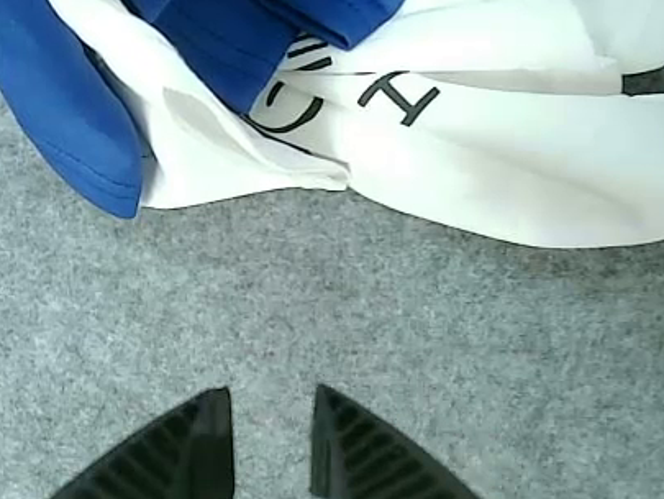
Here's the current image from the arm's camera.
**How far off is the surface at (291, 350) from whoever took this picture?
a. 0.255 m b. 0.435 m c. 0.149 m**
a.

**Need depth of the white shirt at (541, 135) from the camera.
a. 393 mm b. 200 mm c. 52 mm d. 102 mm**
b.

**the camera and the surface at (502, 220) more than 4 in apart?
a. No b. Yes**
b.

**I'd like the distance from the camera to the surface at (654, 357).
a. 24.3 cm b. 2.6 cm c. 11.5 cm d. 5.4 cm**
a.

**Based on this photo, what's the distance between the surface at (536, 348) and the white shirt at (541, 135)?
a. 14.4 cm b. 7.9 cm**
b.

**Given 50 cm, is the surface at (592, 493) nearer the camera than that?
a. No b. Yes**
b.

